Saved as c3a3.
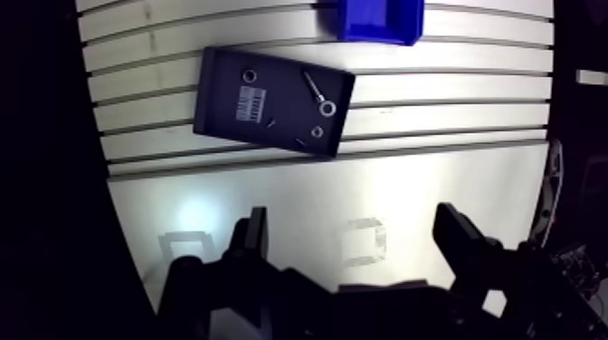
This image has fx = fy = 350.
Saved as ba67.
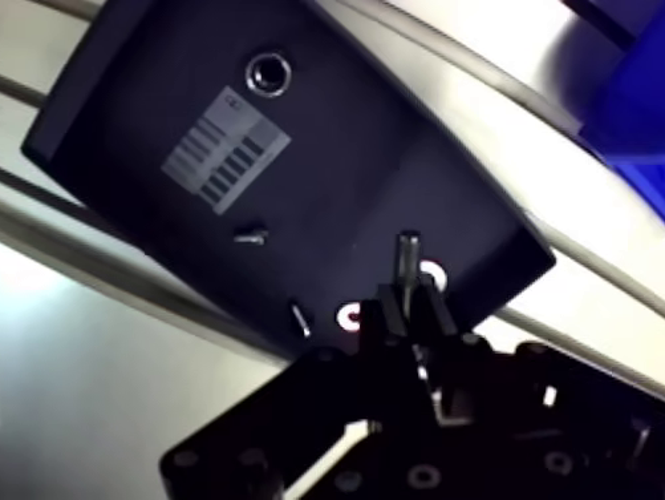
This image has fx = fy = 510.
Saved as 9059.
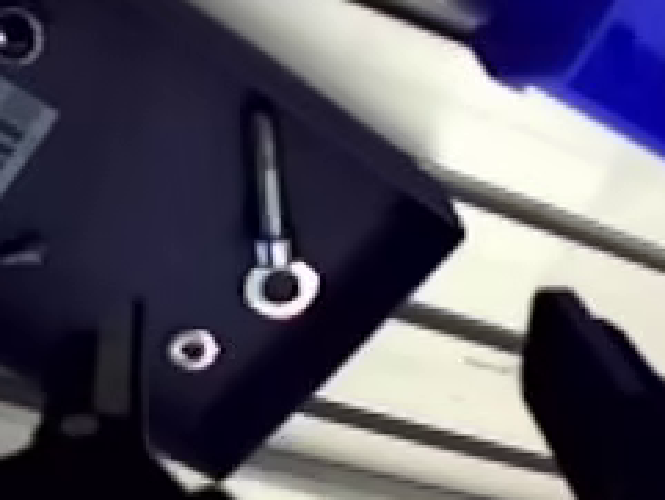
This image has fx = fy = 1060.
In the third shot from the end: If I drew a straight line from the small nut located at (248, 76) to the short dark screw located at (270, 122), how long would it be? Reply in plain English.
Straight-line distance, the small nut located at (248, 76) to the short dark screw located at (270, 122): 2.9 in.

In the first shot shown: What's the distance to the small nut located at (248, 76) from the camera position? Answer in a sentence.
Along the camera's viewing axis, the small nut located at (248, 76) is 18.6 in out.

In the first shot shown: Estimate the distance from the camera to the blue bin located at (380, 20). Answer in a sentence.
The estimated depth of the blue bin located at (380, 20) from the camera is 17.7 in.

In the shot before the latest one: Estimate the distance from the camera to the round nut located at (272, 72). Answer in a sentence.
The camera is separated from the round nut located at (272, 72) by 7.5 in.

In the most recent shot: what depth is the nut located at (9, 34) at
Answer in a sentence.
The nut located at (9, 34) has a depth from the camera of 11.3 in.

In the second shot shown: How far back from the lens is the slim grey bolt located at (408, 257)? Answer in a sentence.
The z-distance from the camera to the slim grey bolt located at (408, 257) is 6.7 in.

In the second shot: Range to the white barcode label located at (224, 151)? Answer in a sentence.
The image puts the white barcode label located at (224, 151) at a depth of 8.4 in.

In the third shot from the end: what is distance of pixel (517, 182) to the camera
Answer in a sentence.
The camera is separated from pixel (517, 182) by 21.6 in.

